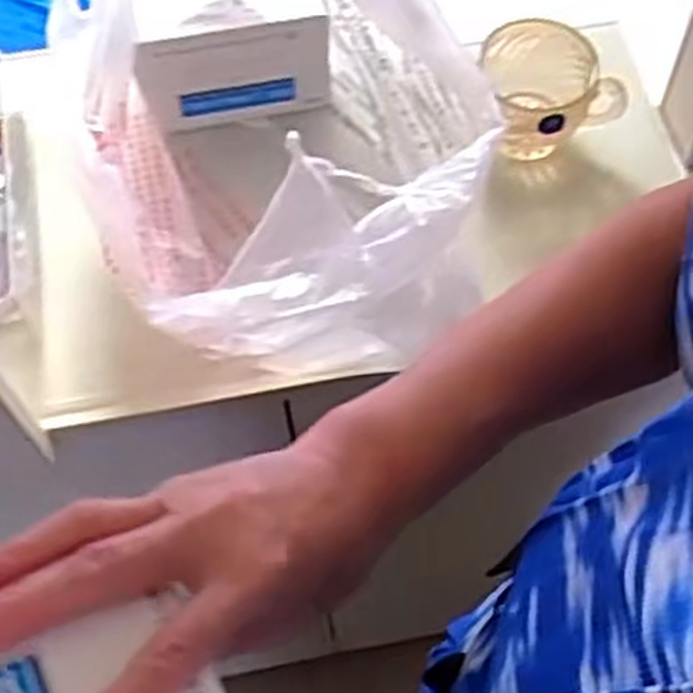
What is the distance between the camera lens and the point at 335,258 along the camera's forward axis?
553mm

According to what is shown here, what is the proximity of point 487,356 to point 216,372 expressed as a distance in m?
0.239

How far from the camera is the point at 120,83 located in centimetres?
67.4

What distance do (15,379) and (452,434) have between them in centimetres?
32.5

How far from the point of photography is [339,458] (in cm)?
41.9

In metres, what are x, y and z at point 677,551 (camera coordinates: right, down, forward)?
(0.098, 0.061, 0.301)

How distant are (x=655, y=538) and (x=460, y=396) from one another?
0.477 ft

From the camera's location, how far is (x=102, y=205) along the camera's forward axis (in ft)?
1.863

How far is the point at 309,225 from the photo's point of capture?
55.1 centimetres

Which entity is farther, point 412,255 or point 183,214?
point 183,214

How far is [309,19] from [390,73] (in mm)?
66

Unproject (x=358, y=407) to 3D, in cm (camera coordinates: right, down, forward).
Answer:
(0.5, 2.6, 44.5)

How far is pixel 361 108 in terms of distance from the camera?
2.414ft

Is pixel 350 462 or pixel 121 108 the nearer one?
pixel 350 462

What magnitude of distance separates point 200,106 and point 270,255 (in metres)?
0.213

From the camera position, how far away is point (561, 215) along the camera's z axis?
70.5 cm

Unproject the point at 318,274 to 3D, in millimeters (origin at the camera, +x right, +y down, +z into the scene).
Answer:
(-15, -38, 550)

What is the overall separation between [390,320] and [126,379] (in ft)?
0.576

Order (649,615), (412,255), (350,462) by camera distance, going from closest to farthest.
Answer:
(649,615), (350,462), (412,255)

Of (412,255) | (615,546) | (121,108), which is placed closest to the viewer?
(615,546)

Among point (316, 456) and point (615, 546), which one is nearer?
point (615, 546)

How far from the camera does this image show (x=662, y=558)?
11.98 inches

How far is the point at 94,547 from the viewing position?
0.348 metres
